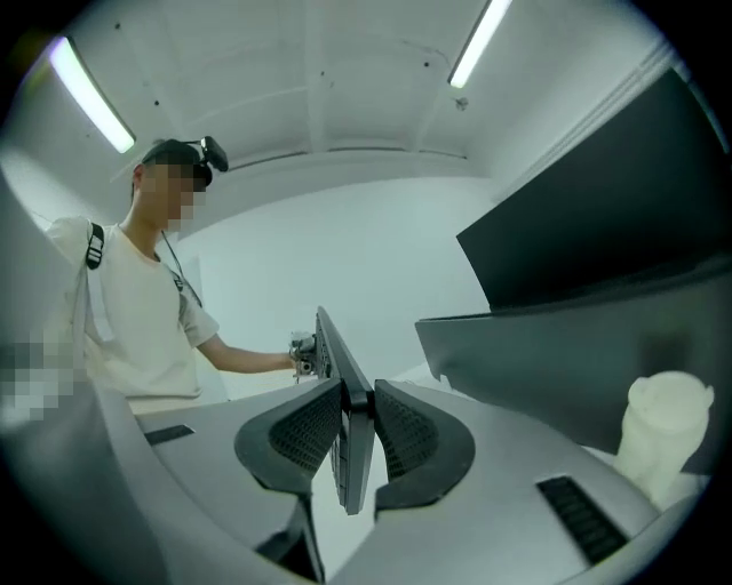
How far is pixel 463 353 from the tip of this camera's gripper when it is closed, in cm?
40.1

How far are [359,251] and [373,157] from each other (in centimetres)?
169.7

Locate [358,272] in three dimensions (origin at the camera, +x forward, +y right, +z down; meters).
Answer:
(1.607, -0.054, -0.202)

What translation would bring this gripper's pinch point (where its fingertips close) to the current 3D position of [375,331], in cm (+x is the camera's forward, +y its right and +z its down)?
(141.9, 10.8, 28.5)

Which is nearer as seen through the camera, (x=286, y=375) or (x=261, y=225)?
(x=286, y=375)

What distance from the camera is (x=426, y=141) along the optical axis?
2.259 metres

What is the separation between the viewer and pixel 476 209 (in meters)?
2.062

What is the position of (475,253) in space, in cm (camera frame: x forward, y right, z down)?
(41.5, 29.9, -11.1)

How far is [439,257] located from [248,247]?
1976mm

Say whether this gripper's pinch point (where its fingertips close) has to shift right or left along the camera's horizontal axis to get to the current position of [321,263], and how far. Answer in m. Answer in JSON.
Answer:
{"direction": "left", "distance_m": 0.386}

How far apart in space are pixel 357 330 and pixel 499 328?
1.298m

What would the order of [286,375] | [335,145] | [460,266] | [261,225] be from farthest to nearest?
[335,145] → [460,266] → [261,225] → [286,375]

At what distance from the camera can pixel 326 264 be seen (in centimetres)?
157.6

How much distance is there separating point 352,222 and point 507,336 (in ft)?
5.585

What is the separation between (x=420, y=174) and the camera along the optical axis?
7.399ft

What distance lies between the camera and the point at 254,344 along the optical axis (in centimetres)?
134.6

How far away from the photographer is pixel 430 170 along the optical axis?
2.315 meters

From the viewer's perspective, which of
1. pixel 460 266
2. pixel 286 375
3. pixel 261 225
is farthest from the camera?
pixel 460 266

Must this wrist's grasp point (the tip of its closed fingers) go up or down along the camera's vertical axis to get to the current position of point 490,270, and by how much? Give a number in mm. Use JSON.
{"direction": "up", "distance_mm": 115}

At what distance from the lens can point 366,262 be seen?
5.375 ft

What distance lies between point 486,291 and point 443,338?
18.2 centimetres

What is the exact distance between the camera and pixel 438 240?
5.992 feet

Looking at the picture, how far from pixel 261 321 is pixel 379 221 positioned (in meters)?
1.517

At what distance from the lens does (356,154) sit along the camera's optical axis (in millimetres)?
2126

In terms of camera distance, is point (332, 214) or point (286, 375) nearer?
point (286, 375)

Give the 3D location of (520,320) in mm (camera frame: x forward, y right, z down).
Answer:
(223, 253, 43)

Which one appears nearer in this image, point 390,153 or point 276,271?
point 276,271
